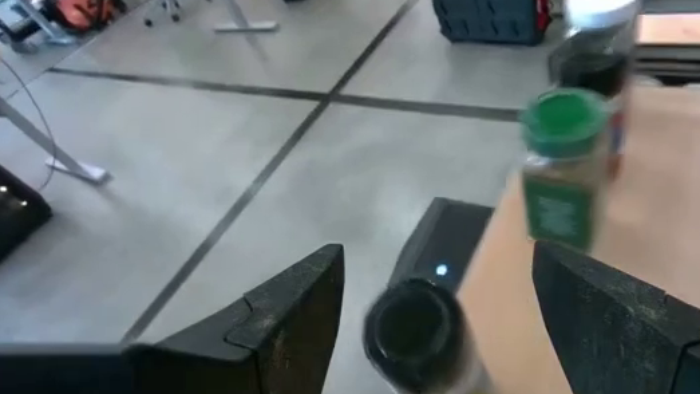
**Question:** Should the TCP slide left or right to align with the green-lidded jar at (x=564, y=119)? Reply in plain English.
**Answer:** It's right for the green-lidded jar at (x=564, y=119).

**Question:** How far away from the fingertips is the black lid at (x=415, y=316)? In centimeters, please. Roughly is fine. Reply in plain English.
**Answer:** approx 7 centimeters

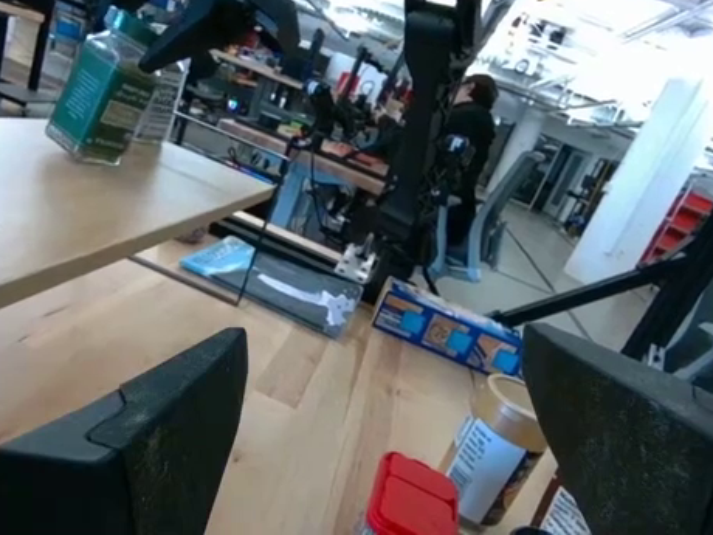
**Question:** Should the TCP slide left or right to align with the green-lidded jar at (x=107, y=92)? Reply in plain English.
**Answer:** It's left for the green-lidded jar at (x=107, y=92).

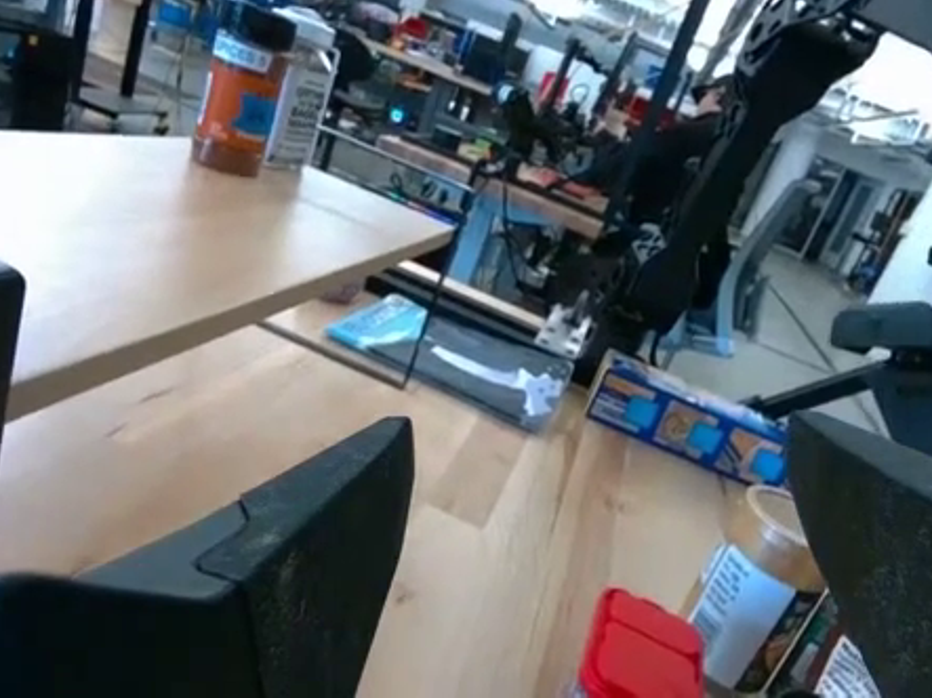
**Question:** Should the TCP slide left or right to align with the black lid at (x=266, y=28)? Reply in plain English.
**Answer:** It's left for the black lid at (x=266, y=28).

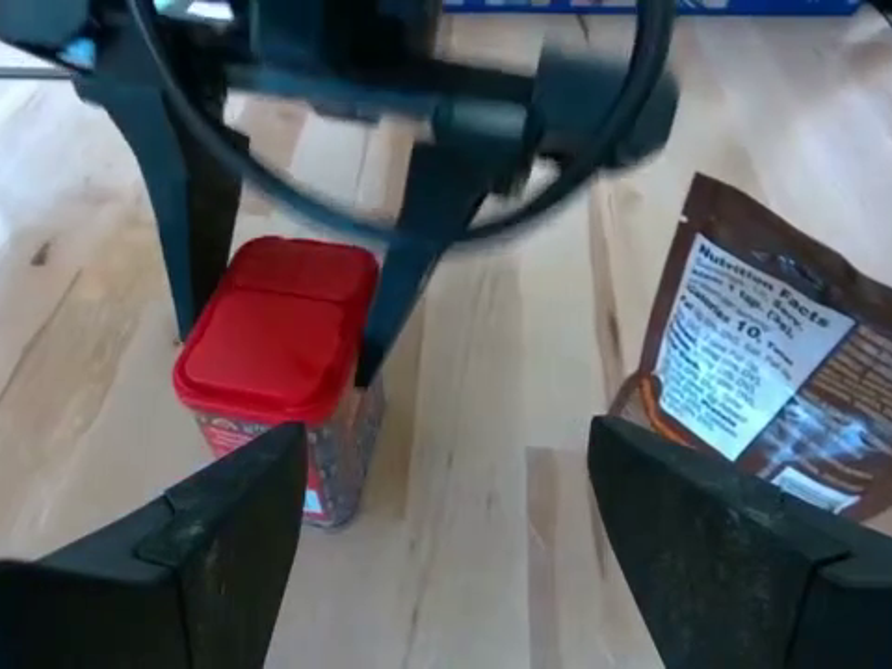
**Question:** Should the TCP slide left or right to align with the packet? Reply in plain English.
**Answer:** It's right for the packet.

